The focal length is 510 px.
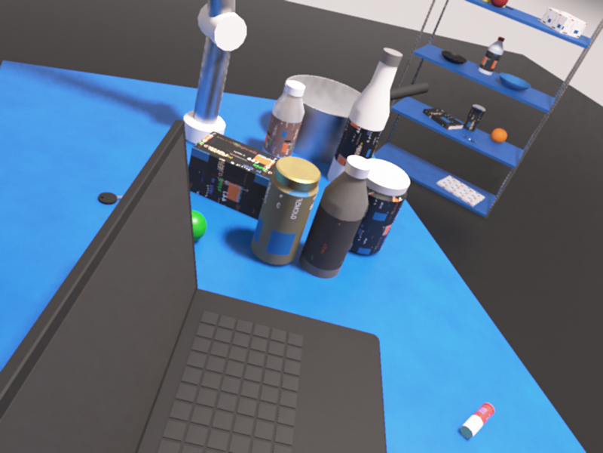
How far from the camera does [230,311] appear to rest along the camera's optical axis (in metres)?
0.557

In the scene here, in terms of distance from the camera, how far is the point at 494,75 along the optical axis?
244.5 cm

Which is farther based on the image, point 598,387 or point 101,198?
point 598,387

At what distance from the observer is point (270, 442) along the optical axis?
1.472 feet

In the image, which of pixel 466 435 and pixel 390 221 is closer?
pixel 466 435

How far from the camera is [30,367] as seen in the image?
238 mm

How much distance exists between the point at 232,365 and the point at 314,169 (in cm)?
24.6

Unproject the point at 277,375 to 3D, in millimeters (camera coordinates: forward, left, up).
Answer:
(506, 24, -148)

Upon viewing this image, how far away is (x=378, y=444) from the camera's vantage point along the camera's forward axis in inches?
18.78

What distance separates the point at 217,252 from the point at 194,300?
0.338ft

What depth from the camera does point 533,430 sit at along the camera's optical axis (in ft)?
1.832

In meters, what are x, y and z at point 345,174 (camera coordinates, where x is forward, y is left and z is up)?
(0.597, -0.052, 0.062)

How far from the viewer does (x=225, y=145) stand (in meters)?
0.725

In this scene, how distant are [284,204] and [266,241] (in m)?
0.063

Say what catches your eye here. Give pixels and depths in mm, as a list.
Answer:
- bottle [285,121]: 821 mm
- box [231,173]: 698 mm
- key [108,198]: 666 mm
- battery [477,420]: 530 mm

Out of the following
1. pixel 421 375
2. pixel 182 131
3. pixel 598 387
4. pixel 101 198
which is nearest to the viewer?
pixel 182 131

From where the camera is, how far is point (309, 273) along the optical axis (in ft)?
2.176

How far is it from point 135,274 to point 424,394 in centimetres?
35.2
